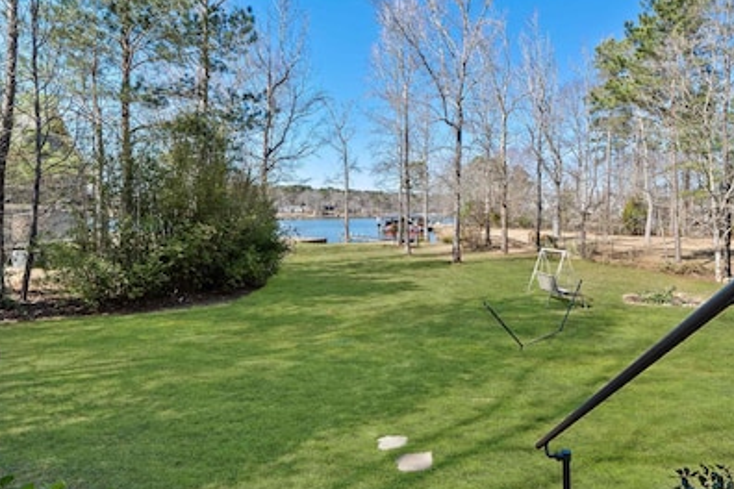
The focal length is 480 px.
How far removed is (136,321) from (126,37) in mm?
5208

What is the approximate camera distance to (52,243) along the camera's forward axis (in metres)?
8.12

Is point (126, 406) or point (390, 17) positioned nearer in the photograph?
point (126, 406)

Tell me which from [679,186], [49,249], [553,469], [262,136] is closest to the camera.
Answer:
[553,469]

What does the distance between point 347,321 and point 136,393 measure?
2.96m

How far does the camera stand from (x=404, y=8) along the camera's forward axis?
1297 cm

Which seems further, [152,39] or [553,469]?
[152,39]

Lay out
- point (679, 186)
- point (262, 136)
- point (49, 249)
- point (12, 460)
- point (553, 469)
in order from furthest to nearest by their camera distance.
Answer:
point (262, 136) → point (679, 186) → point (49, 249) → point (12, 460) → point (553, 469)

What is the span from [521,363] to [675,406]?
4.89ft

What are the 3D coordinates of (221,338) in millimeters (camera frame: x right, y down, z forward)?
(-1674, 1102, 6281)

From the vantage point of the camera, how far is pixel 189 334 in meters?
6.50

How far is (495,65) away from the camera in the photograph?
13.7m

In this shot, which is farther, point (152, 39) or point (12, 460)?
point (152, 39)

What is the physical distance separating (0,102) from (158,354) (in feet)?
17.8

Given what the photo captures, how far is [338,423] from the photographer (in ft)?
12.0

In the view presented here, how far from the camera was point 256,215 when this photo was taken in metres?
10.0

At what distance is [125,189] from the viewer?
26.9 feet

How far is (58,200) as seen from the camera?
27.9 feet

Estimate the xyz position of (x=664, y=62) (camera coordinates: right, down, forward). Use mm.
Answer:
(6593, -4041, 9398)

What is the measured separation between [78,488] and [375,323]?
13.5 feet

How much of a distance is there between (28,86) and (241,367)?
667cm

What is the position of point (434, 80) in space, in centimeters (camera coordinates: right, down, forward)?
(202, -473, 1331)

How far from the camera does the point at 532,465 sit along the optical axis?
2.88 metres
